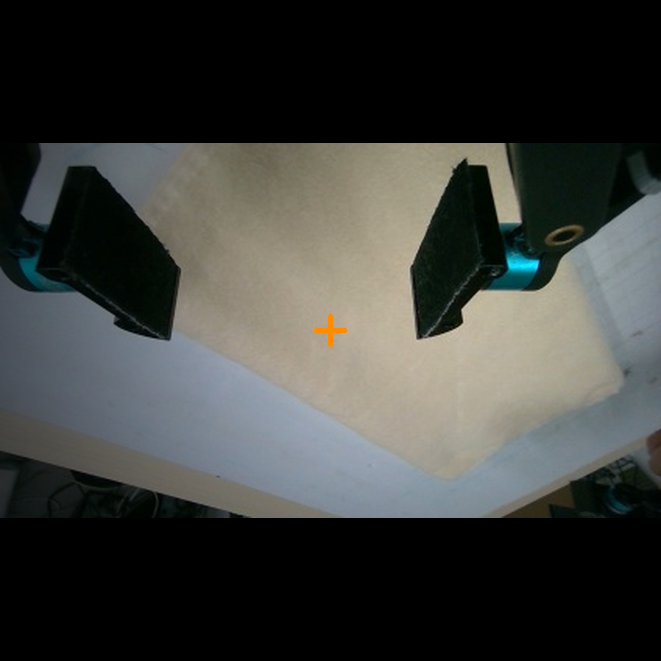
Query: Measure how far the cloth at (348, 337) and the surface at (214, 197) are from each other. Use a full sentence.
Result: The Euclidean distance from the cloth at (348, 337) to the surface at (214, 197) measures 10.3 cm.
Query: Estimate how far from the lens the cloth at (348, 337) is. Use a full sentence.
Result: The distance between the camera and the cloth at (348, 337) comes out to 20.0 cm.
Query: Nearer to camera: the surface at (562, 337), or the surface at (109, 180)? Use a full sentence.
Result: Between the surface at (109, 180) and the surface at (562, 337), the nearer to the camera turns out to be the surface at (109, 180).
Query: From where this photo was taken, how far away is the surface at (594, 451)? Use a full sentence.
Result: From the viewpoint of this photo, the surface at (594, 451) is 42.9 cm away.
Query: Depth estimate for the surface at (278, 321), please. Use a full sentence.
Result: The surface at (278, 321) appears at a camera distance of 18.3 cm.
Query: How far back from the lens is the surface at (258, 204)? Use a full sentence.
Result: Seen from the camera, the surface at (258, 204) lies at a depth of 14.5 cm.
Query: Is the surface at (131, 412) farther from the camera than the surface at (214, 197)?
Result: Yes
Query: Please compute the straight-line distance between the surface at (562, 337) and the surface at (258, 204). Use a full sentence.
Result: The distance separating the surface at (562, 337) and the surface at (258, 204) is roughly 22.2 cm.
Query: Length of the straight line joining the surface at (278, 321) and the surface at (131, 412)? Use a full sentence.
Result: A string stretched from the surface at (278, 321) to the surface at (131, 412) would measure 14.3 cm.
